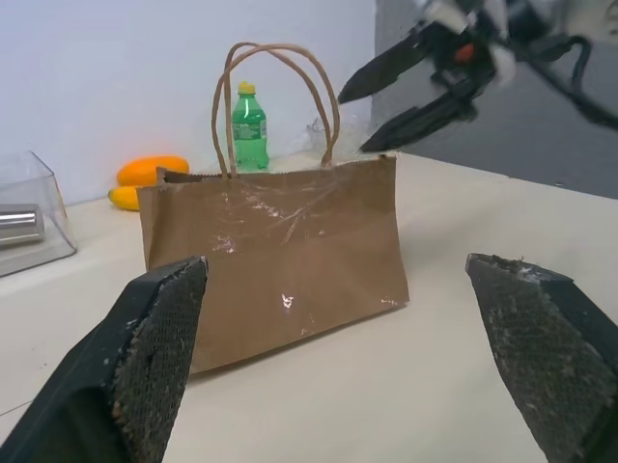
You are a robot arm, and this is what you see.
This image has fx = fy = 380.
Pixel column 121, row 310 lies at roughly 6.8 cm from the camera.
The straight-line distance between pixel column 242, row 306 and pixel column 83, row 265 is 24.3 cm.
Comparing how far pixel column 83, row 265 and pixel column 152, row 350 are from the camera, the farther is pixel column 83, row 265.
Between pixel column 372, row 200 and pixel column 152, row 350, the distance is 28.2 cm.
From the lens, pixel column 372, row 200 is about 33.2 cm away.
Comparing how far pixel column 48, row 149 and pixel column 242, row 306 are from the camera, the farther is pixel column 48, row 149.
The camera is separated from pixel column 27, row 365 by 28.1 cm.
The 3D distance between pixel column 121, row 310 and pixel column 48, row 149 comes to 60.5 cm.
